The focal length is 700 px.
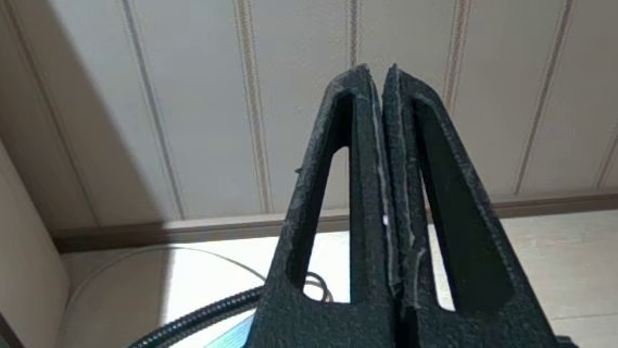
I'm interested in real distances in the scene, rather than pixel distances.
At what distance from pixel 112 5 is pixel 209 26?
9.9 centimetres

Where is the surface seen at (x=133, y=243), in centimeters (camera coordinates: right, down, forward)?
(-24.0, 9.2, 96.1)

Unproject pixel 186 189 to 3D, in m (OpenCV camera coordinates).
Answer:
(-0.167, 0.019, 0.950)

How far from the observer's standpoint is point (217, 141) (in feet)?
2.844

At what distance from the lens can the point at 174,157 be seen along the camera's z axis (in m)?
0.895

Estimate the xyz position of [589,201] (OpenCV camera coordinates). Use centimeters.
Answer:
(35.7, 3.4, 89.1)

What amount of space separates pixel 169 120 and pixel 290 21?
21.8cm

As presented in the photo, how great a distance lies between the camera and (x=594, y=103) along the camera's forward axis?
78.7 centimetres

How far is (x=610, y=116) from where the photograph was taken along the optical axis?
0.803 metres

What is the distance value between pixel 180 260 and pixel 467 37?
48.2 centimetres

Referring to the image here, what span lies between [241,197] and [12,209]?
0.295m

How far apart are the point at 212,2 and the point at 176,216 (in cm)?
39.4

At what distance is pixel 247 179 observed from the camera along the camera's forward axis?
3.044ft

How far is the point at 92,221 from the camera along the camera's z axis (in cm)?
100.5

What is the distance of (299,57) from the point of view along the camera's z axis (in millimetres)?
751

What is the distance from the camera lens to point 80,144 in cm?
87.6

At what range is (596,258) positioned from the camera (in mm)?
838

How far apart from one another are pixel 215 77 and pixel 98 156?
0.720 feet
